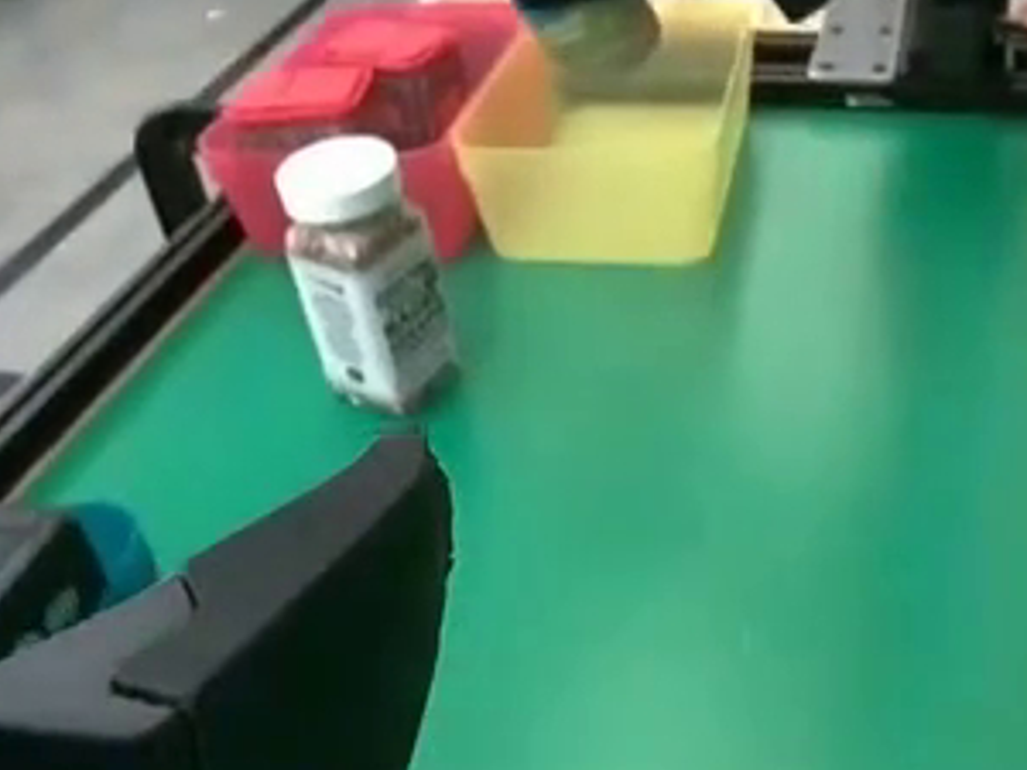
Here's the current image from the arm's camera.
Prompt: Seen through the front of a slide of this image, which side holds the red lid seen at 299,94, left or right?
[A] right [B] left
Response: B

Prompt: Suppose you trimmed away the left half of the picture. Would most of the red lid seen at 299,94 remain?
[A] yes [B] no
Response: B

